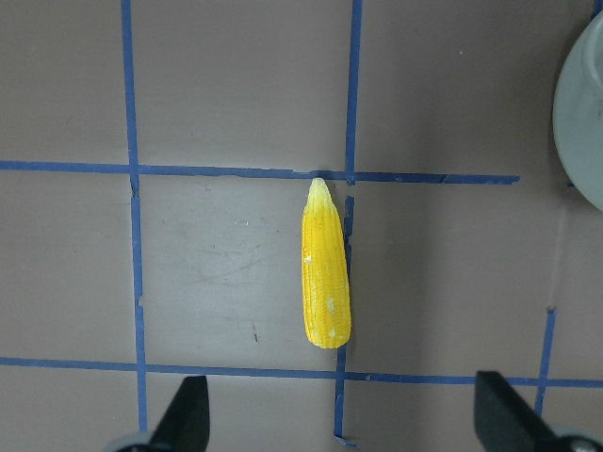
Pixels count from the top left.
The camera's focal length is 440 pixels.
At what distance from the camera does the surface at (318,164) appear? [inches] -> 18.8 inches
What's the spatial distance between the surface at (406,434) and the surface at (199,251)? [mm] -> 337 millimetres
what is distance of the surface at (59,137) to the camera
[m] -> 0.478 metres
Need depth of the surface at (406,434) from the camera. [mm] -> 537 millimetres
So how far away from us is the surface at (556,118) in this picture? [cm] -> 44.0 centimetres
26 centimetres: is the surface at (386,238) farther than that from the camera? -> Yes
